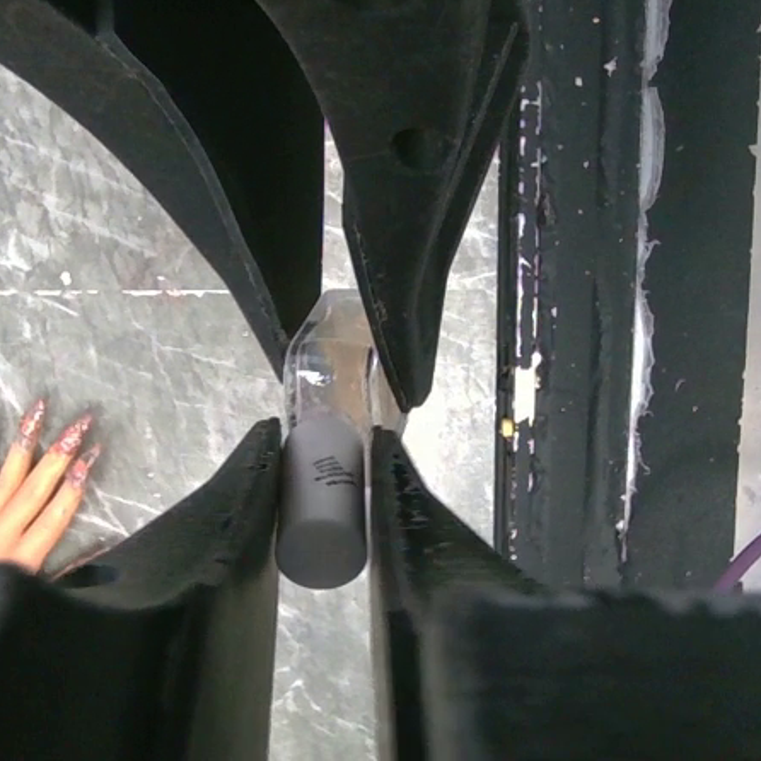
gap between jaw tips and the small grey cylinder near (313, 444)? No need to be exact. 0.02 m
